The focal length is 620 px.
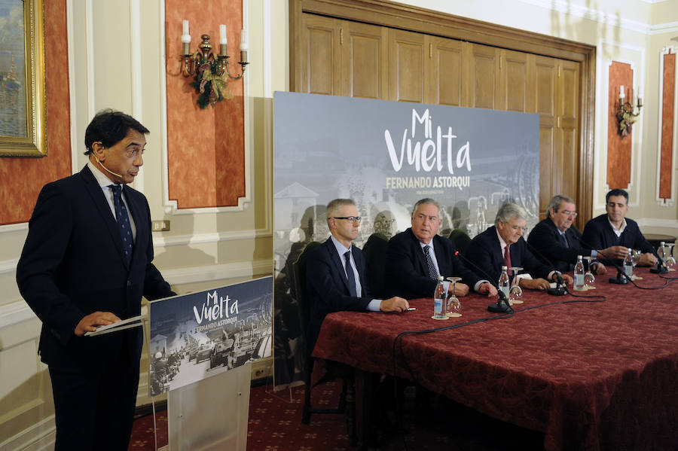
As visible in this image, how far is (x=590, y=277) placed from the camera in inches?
153

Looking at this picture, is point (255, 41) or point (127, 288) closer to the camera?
point (127, 288)

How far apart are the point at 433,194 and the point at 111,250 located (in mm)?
3308

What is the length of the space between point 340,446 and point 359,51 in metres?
3.17

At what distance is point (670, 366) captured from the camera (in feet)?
8.04

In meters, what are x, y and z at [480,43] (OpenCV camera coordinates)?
(1.37, -1.77, 5.98)

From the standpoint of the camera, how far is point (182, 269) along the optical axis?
4.12 m

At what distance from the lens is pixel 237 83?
4.32 metres

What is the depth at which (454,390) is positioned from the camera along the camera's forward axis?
8.05 ft

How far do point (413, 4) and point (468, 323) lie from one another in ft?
11.2

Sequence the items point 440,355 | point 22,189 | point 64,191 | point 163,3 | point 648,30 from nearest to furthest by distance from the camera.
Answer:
1. point 64,191
2. point 440,355
3. point 22,189
4. point 163,3
5. point 648,30

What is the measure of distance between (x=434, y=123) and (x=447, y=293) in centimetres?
237

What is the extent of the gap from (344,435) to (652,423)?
1677 mm

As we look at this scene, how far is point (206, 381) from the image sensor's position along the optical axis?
7.48 ft

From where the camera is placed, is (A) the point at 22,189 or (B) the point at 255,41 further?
(B) the point at 255,41

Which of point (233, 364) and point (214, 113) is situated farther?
point (214, 113)

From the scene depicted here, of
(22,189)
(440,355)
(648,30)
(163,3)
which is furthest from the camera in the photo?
(648,30)

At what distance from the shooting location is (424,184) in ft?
16.5

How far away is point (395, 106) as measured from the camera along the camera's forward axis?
15.8ft

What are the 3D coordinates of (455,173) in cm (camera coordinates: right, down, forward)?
(99, -44, 527)

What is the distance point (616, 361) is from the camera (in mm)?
2357

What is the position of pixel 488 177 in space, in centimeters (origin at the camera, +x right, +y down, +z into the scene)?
(133, -43, 550)

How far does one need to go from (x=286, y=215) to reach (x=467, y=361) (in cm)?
204
